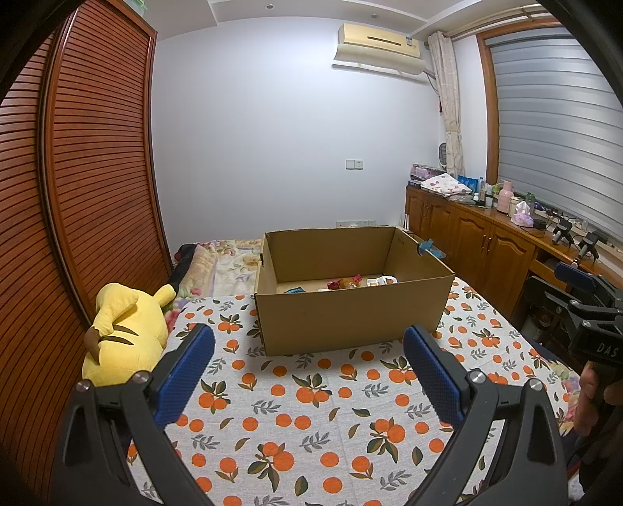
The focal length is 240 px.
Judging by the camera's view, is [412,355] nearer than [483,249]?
Yes

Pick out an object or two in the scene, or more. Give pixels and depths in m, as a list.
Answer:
- box [350, 299]: 0.314 m

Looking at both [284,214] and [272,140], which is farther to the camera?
[284,214]

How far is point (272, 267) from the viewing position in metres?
0.506

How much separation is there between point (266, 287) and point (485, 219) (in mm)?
1576

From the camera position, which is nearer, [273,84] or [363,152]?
[273,84]

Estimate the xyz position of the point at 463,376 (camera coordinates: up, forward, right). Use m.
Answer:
(-0.043, 0.066, 0.055)

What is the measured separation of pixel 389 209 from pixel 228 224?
1.623 metres

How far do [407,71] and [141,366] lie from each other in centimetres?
278.8

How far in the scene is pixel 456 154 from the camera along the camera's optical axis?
1745mm

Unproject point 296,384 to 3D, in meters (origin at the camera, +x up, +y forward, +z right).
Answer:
(-0.177, 0.303, -0.019)

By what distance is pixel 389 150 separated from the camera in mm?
2088

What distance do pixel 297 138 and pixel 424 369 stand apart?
215.0 centimetres

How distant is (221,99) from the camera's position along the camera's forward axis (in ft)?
5.398

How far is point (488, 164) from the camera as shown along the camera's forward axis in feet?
4.896

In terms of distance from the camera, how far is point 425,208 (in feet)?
6.544

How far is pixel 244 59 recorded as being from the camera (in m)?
1.508

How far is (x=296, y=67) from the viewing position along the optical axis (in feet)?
5.318
